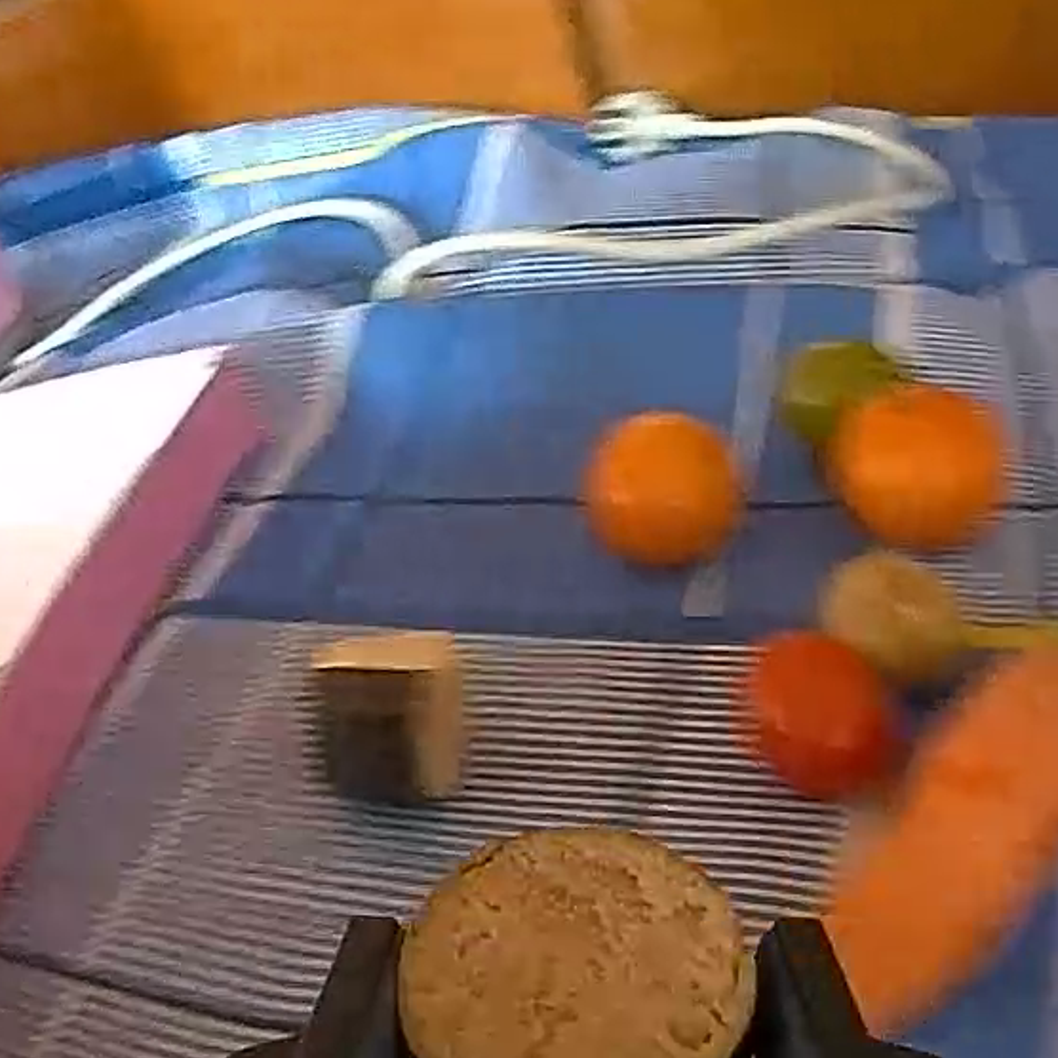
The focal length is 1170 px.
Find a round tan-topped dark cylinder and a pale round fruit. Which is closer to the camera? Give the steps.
Round tan-topped dark cylinder: pixel (575, 984), depth ≈ 10.7 cm
Pale round fruit: pixel (895, 613), depth ≈ 21.6 cm
Comparison: 10.7 < 21.6
Closer: round tan-topped dark cylinder
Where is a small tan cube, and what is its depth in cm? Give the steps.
Pixel: (391, 712)
Edges: (381, 634), (397, 808)
Apparent size = √((397 - 381)² + (808 - 634)²) = 175 px
Physical size ≈ 3.3 cm
Depth = focal length × physical size / apparent size = 1170 × 3.3 / 175 = 22.1 cm
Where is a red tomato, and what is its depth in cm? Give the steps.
Pixel: (819, 712)
Edges: (770, 769), (868, 662)
Apparent size = √((868 - 770)² + (769 - 662)²) = 145 px
Physical size ≈ 2.5 cm
Depth = focal length × physical size / apparent size = 1170 × 2.5 / 145 = 20.2 cm
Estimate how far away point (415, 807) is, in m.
0.225
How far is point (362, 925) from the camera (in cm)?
11.5
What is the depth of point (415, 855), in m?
0.215
